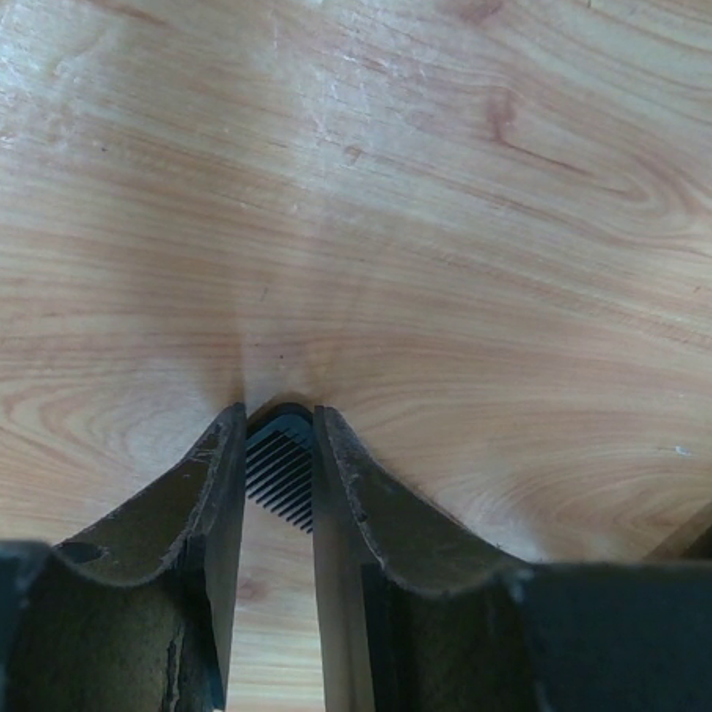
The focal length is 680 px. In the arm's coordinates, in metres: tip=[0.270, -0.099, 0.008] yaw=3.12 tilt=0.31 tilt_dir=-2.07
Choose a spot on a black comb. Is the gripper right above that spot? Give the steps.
Black comb: at (278, 451)
Spot straight below the gripper: (277, 419)
Error right in the image ≈ 0.001 m
Error up in the image ≈ -0.011 m
Image right, in the arm's axes = (cos(yaw), sin(yaw)) = (cos(3.12), sin(3.12)) = (-1.000, 0.022)
Image up, in the arm's axes = (-sin(yaw), cos(yaw)) = (-0.022, -1.000)
Move = error right × image right + error up × image up = 0.001 × (-1.000, 0.022) + (-0.011) × (-0.022, -1.000) = (-0.001, 0.011) m
Goal = tip + move = (0.270, -0.099) + (-0.001, 0.011) = (0.269, -0.088) m
Distance to move = √((-0.001)² + 0.011²) = 0.011 m
Lined up (within 0.02 m)? 0.011 < 0.02, so yes
